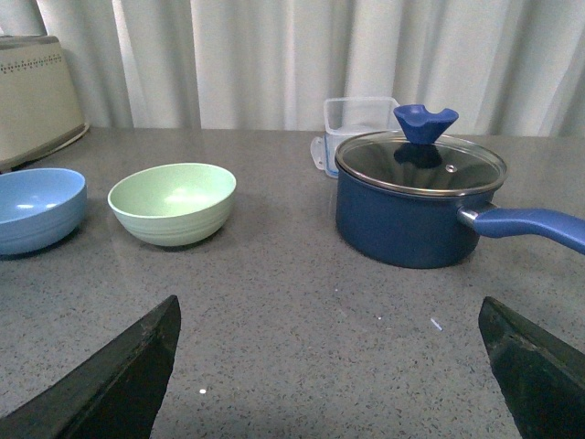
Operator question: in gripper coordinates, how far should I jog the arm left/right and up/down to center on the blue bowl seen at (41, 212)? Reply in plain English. To line the gripper up with the blue bowl seen at (41, 212) in its own frame, it should move 253 mm left and 96 mm down.
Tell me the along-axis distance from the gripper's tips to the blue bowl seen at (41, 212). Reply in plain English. Looks like 231 mm.
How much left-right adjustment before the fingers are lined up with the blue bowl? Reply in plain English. 253 mm left to line up with the blue bowl.
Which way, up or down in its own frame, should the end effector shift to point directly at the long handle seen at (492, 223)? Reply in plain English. In the gripper's frame, the vertical direction toward the long handle seen at (492, 223) is down.
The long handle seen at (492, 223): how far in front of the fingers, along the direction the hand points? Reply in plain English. I'd say 182 mm.
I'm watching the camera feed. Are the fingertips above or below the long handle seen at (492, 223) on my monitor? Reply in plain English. The fingertips appear below the long handle seen at (492, 223) in the picture.
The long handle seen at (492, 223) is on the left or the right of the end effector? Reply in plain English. Right, as far as I can tell.
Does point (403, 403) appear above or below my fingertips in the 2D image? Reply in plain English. In the 2D image, point (403, 403) is below the fingertips.
